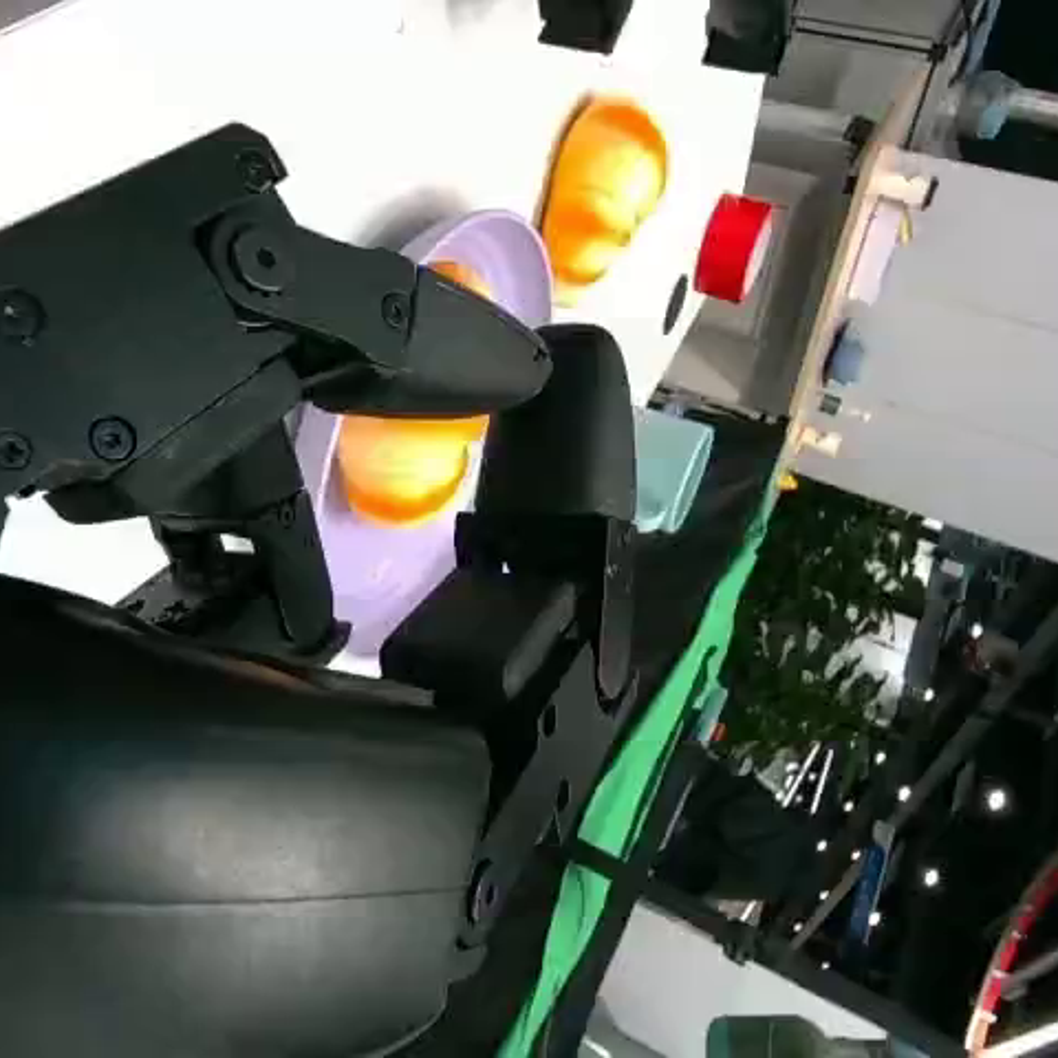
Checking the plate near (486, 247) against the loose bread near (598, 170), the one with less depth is the plate.
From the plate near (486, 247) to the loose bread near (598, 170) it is 9.8 cm.
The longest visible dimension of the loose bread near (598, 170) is 9.7 cm.
